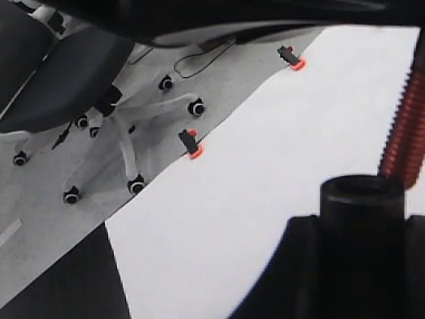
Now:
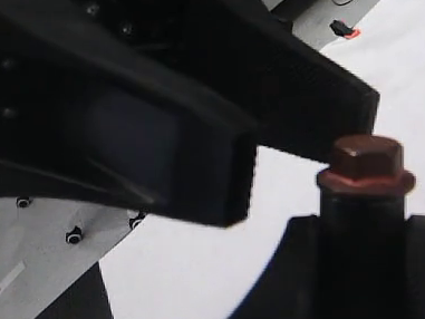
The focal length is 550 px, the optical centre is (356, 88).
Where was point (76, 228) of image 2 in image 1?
[73, 188]
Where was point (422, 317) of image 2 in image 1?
on the gripper
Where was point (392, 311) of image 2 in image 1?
on the gripper
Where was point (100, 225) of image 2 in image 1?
[99, 187]
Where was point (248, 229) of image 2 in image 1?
[261, 195]
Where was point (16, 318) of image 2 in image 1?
[12, 275]
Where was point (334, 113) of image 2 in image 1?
moved
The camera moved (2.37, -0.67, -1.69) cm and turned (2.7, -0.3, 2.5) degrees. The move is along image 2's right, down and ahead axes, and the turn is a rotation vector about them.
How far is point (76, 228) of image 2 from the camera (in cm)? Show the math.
Same point in image 1: (73, 188)
Lens distortion: small
Without the rotation = (73, 188) rotated by (-2.7, 0.3, -2.5) degrees = (79, 227)
Shift in x = 79 - 76 = 3 px, too small to triangulate
Depth by eye ≈ 209.5 cm
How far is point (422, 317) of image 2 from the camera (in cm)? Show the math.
Same point in image 1: it moves with the camera, so can't triangulate
Depth by eye ≈ 8.2 cm
